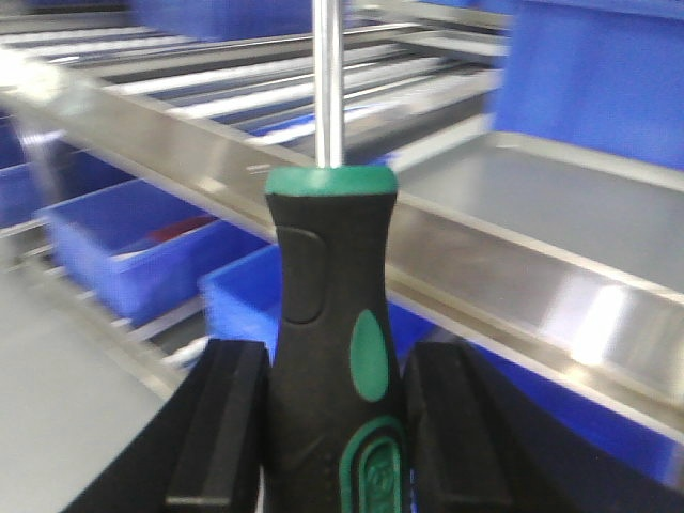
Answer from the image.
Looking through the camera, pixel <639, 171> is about 51.3 centimeters away.
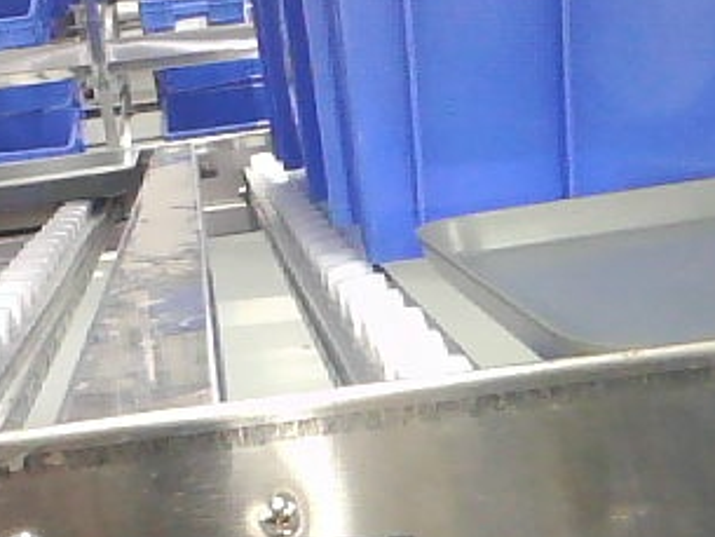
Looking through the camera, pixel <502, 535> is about 26.0 centimeters away.
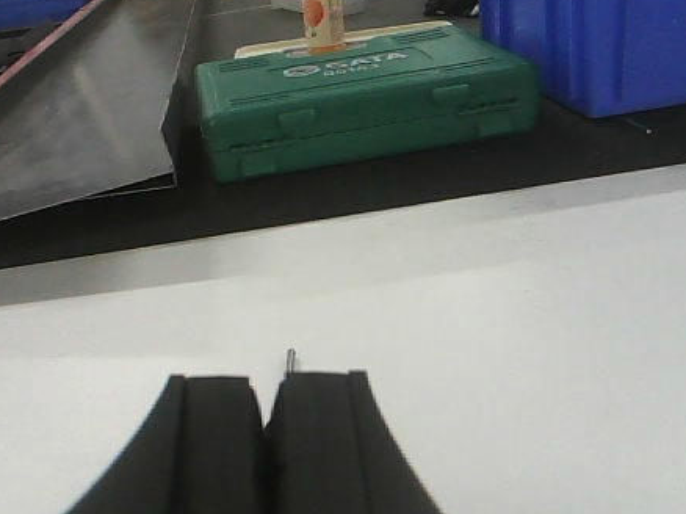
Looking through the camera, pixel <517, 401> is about 48.3 centimeters away.
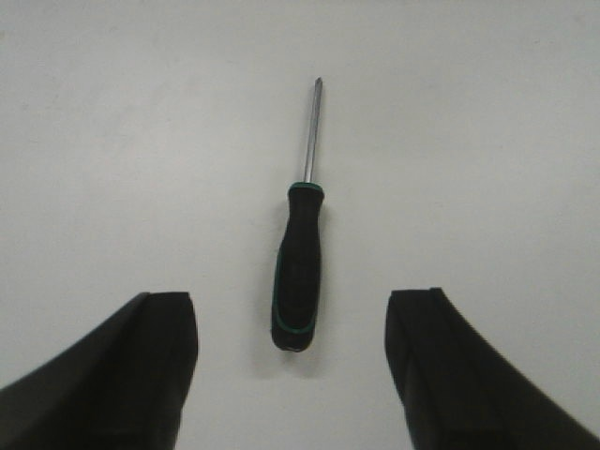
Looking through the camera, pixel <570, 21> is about 40.9 centimeters away.
